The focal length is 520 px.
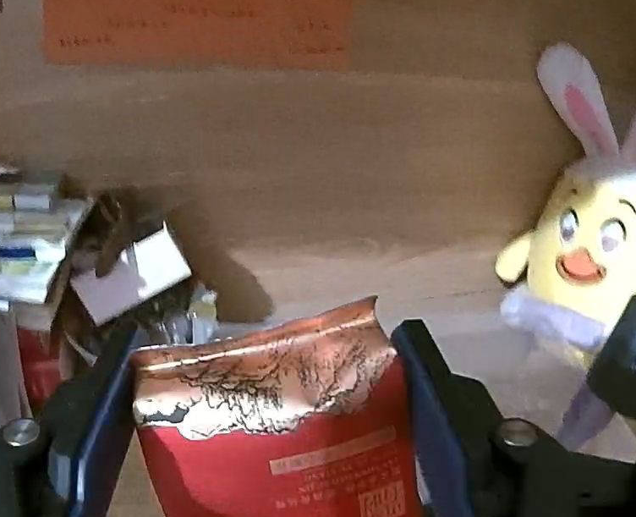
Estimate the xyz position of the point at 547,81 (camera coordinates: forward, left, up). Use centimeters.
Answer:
(38.8, -19.6, 14.2)

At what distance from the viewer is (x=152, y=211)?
0.37 metres

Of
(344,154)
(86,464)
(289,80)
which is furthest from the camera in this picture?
(344,154)

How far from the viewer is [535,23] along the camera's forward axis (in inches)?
14.42

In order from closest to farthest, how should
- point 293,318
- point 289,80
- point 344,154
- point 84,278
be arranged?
point 84,278 → point 289,80 → point 344,154 → point 293,318

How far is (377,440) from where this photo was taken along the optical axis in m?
0.10

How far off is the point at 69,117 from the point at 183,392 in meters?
0.28

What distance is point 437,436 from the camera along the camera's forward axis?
8.8 cm

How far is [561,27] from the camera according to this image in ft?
1.22

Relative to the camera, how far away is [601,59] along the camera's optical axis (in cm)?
39.8

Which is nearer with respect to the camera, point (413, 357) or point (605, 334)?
point (413, 357)

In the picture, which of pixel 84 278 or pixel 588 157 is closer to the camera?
pixel 84 278

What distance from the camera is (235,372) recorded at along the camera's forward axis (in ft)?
0.33

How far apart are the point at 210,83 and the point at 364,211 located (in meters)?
0.16

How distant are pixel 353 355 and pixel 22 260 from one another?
8.32 inches

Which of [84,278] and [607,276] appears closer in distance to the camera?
[84,278]

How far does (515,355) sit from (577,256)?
93 millimetres

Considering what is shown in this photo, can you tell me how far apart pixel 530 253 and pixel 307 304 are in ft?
0.69

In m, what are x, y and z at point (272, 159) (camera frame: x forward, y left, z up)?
(0.374, 0.033, 0.072)

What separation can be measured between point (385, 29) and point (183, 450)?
1.064 feet

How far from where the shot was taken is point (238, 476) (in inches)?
3.85

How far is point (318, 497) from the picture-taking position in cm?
10.1

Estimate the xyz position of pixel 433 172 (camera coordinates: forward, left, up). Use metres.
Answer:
(0.419, -0.096, 0.070)
